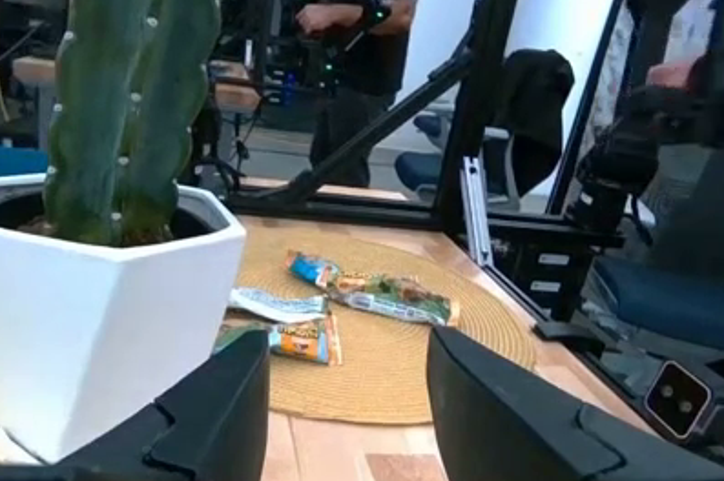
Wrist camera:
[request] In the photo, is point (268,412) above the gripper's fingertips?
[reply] no
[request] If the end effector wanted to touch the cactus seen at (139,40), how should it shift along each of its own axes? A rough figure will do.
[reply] 81 mm left; 55 mm up; 176 mm forward
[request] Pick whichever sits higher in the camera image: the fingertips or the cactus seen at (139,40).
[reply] the cactus seen at (139,40)
